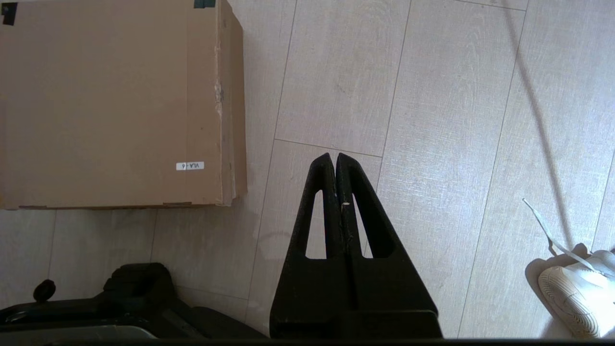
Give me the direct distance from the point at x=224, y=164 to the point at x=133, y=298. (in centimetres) roughly 22.6 cm
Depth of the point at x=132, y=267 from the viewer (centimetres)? roughly 56.5 cm
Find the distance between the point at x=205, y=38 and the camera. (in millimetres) roughly 435 mm
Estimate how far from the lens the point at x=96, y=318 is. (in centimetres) roughly 36.7 cm
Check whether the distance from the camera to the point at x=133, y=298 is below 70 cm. yes
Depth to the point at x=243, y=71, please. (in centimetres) roughly 56.1 cm
